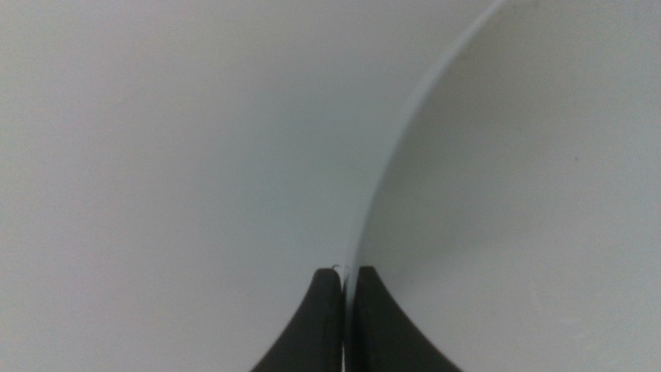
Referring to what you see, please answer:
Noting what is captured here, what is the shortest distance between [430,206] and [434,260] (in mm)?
17

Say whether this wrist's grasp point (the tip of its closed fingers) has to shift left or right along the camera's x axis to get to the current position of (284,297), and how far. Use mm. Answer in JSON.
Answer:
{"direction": "left", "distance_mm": 27}

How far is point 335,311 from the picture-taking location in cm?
9.5

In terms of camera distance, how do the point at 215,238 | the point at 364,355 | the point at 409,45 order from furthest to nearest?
the point at 409,45
the point at 215,238
the point at 364,355

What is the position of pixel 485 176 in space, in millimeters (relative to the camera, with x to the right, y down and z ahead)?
(46, -3, 139)

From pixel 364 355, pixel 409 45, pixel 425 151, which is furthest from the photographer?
pixel 409 45

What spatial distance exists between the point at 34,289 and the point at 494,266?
0.658 feet

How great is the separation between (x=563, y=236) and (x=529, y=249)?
0.012 meters

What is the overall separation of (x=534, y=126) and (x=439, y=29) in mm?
142

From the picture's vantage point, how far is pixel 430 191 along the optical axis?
5.41 inches

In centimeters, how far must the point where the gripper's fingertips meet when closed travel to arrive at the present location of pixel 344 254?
12.8

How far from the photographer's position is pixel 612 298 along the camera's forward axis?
0.152 metres

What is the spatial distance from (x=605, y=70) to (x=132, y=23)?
0.202 metres

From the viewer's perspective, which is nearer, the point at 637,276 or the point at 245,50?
the point at 637,276

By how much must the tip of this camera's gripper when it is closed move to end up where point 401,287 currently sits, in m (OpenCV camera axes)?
(0.017, -0.001, 0.021)

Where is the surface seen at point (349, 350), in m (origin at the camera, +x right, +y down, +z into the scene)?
(0.004, 0.037, 0.106)

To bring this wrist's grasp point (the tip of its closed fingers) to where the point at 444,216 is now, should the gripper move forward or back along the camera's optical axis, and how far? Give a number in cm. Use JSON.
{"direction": "forward", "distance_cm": 2.0}

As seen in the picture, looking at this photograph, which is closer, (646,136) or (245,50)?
(646,136)

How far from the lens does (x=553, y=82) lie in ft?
0.447

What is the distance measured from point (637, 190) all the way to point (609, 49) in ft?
0.147

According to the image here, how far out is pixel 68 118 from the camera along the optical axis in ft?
0.723

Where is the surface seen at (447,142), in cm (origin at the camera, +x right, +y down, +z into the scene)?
(3.4, -1.3, 13.6)

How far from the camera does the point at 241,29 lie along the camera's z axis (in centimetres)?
23.8

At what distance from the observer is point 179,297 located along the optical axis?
0.229 metres

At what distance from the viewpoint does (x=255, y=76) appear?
239mm

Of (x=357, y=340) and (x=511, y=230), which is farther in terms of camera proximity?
(x=511, y=230)

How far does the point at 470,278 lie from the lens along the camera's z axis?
0.144 meters
